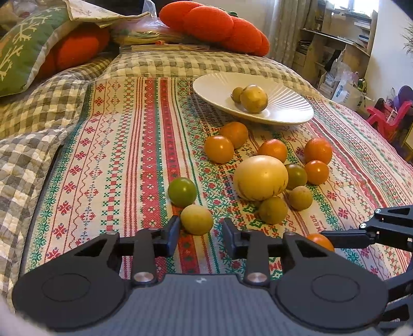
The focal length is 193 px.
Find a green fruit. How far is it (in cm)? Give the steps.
Pixel: (182, 192)
Edges: (169, 198), (195, 185)
Size in the image = √((195 − 169)² + (198 − 185)²) = 29 px
Actual size ≈ 2.7 cm
Depth = focal length × actual size / size in the image = 193 × 2.7 / 29 = 18.0 cm
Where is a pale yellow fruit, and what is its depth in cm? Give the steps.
Pixel: (196, 220)
Edges: (196, 204), (196, 235)
Size in the image = 235 − 204 = 31 px
Actual size ≈ 2.6 cm
Depth = focal length × actual size / size in the image = 193 × 2.6 / 31 = 16.2 cm
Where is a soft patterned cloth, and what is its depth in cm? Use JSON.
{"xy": [124, 154], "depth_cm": 23.2}
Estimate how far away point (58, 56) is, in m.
0.31
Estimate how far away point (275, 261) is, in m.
0.15
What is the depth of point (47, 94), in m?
0.23
